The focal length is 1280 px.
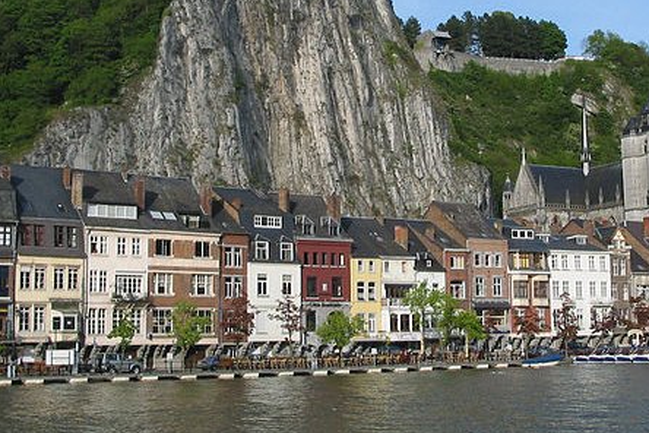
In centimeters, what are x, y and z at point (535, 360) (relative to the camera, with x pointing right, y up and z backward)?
(1263, -861, -7640)

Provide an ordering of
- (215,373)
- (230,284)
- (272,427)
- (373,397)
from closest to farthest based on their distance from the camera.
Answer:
1. (272,427)
2. (373,397)
3. (215,373)
4. (230,284)

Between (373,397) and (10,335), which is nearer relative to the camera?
(373,397)

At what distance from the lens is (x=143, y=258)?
70.7 metres

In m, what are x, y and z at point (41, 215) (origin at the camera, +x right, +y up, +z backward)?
(-14.85, 0.06, -68.28)

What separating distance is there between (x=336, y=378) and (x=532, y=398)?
15266mm

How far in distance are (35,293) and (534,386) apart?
26731mm

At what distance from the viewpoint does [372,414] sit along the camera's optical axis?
1712 inches

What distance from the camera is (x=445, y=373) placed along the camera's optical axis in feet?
222

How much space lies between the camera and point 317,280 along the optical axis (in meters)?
77.0

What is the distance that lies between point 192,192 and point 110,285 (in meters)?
8.53

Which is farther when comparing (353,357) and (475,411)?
(353,357)

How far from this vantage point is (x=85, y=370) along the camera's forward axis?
63696mm

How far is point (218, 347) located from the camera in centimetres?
7242

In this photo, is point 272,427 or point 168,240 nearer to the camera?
point 272,427

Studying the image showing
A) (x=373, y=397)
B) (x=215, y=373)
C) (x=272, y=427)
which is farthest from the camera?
(x=215, y=373)

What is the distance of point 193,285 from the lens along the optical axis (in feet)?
237

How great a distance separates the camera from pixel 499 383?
58527mm

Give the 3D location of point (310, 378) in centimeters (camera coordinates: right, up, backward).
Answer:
(-66, -792, -6345)

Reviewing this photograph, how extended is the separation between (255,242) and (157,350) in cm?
886

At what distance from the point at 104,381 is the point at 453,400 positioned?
18423 millimetres

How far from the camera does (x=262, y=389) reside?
179 ft

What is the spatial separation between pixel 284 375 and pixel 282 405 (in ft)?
60.2
